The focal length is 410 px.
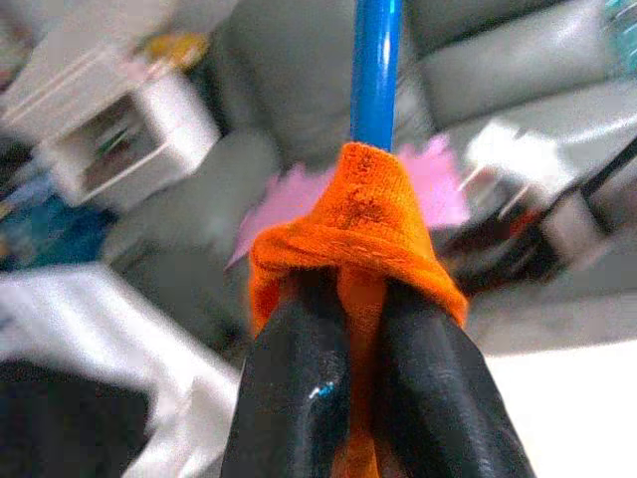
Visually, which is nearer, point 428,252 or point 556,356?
point 428,252

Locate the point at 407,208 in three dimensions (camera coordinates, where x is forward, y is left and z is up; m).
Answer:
(0.072, -0.015, 0.005)

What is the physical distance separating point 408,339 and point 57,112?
1277 millimetres

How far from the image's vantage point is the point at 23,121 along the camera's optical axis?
1.06 metres

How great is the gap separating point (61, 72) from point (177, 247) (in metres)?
0.52

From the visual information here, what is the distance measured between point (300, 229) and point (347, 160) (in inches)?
0.65

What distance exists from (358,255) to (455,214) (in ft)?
2.66

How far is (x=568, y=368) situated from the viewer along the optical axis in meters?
0.92

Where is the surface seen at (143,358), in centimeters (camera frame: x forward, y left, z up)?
(77.6, 34.3, -23.1)

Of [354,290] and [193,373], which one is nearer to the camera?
[354,290]

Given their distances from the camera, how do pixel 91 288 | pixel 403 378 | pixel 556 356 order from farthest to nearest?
pixel 556 356 → pixel 91 288 → pixel 403 378

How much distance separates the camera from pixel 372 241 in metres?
0.07

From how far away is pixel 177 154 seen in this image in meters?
1.12

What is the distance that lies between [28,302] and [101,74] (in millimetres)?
616

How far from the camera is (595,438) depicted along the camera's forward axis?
0.82 m

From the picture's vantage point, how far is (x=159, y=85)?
45.38 inches

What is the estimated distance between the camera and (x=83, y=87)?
1.03 metres

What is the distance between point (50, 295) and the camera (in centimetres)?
70.7

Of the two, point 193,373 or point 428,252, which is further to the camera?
point 193,373

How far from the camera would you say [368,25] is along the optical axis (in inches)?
3.37

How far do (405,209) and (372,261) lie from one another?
0.040 ft

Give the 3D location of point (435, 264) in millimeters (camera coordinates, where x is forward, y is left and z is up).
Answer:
(70, -20, -4)

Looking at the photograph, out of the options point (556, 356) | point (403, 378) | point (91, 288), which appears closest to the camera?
point (403, 378)
